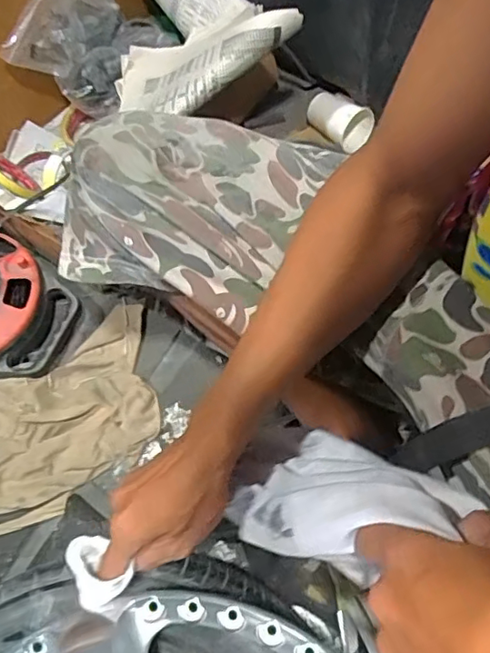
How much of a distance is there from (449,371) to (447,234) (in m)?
0.135

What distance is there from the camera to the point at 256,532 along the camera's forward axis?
0.390 metres

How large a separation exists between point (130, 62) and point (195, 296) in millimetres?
512

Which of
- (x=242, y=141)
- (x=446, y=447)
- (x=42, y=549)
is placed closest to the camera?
(x=446, y=447)

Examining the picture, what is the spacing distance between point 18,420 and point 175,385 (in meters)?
0.203

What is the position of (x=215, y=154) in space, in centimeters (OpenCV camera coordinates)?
(-2.3, -13.4, 43.0)

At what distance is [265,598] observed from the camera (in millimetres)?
557

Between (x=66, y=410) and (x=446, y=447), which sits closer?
(x=446, y=447)

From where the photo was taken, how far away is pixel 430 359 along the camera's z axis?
36.7cm

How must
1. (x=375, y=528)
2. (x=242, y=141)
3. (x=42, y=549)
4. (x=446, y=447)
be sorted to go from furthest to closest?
(x=42, y=549)
(x=242, y=141)
(x=446, y=447)
(x=375, y=528)

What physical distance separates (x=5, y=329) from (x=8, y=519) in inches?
9.54

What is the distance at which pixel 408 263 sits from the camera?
0.391 metres

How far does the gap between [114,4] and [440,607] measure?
866mm

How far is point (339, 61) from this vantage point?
2.664 feet

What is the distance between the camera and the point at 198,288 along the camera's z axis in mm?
466

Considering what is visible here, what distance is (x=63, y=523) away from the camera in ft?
2.323

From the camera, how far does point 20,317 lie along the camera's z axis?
2.423 ft

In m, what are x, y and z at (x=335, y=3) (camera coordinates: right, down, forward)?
(0.120, -0.423, 0.712)

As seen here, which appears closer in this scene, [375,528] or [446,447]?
[375,528]

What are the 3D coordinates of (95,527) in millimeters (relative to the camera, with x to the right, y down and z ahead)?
(-184, 250, 701)

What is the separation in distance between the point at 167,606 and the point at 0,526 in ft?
1.188

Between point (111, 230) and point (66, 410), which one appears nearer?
point (111, 230)

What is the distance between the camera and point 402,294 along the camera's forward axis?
0.408m
